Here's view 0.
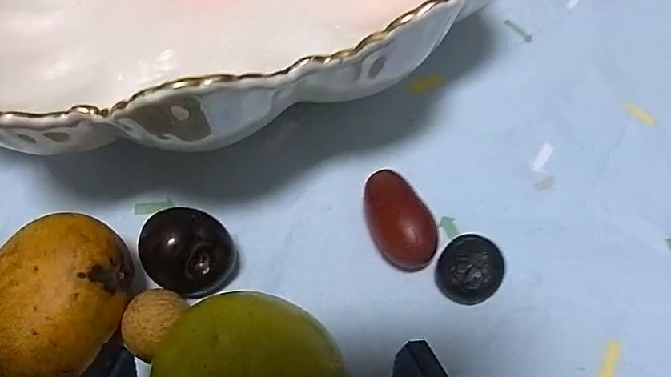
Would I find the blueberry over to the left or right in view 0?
right
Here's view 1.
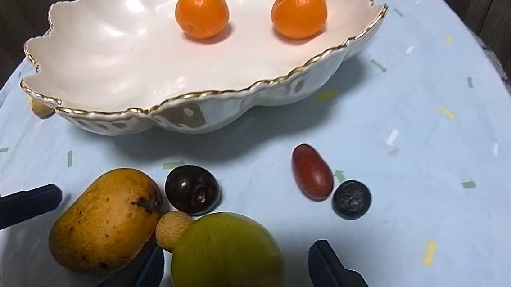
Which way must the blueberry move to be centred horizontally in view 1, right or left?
left
